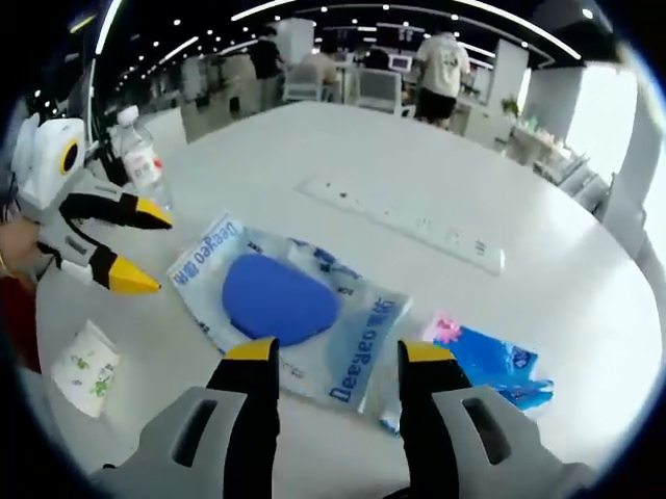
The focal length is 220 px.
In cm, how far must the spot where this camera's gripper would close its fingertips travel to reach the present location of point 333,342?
3.5

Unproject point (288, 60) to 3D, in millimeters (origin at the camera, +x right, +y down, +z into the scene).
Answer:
(-632, -2416, 2075)

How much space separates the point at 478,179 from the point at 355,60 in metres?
3.23

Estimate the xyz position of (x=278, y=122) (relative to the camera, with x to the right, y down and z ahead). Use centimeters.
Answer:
(-17.0, -35.8, 55.2)

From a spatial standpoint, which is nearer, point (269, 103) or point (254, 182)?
point (254, 182)

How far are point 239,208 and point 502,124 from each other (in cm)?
294.1

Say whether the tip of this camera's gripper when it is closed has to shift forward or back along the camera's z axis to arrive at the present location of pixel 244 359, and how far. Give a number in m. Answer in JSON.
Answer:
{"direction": "back", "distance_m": 0.046}

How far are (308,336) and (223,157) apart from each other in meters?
0.40

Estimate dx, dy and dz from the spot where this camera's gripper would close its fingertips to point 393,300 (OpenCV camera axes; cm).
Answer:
(3.4, -1.2, 4.0)

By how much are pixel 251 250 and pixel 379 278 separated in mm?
129

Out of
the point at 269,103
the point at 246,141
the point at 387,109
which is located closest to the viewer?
the point at 246,141

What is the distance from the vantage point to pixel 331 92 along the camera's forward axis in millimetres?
2483

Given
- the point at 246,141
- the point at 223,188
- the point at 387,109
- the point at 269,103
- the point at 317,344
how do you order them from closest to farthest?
1. the point at 317,344
2. the point at 223,188
3. the point at 246,141
4. the point at 387,109
5. the point at 269,103

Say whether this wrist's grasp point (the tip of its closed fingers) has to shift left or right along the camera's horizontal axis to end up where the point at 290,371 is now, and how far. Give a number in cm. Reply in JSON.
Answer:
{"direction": "left", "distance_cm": 4.3}

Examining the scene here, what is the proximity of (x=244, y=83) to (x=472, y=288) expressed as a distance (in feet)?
13.68

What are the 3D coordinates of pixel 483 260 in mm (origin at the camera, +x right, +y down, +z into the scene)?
(178, 18, 226)

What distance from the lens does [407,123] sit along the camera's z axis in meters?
0.61

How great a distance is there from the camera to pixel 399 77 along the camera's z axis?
54.38 inches

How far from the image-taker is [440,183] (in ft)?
1.12

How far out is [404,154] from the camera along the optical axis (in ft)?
1.36

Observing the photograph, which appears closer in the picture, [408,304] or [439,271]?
[408,304]

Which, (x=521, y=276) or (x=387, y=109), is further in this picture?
(x=387, y=109)

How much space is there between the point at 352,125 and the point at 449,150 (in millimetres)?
265

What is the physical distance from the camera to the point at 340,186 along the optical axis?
311 millimetres

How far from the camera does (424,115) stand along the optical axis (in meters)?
1.91

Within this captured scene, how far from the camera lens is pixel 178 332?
0.495 feet

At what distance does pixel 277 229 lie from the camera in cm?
24.6
